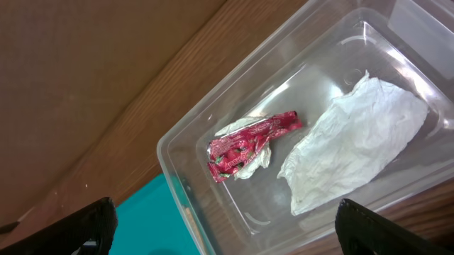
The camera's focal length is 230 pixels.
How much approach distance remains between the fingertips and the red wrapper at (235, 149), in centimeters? 20.1
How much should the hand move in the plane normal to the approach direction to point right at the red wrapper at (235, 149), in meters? right by 0.013, then down by 0.087
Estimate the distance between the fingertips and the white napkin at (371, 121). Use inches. 9.5
